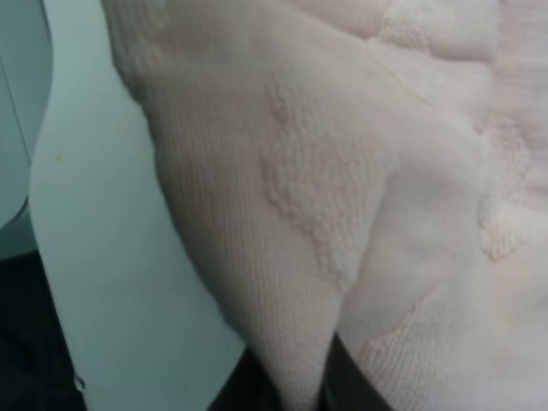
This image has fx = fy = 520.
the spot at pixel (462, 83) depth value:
16.9 cm
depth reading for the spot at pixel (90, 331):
20.5 cm
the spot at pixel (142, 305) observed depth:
20.1 cm
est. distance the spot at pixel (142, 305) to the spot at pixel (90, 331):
2.4 cm
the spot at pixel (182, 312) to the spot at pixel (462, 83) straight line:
12.8 cm
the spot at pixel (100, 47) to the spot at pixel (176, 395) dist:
13.3 cm
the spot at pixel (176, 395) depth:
20.5 cm
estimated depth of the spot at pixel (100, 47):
18.3 cm
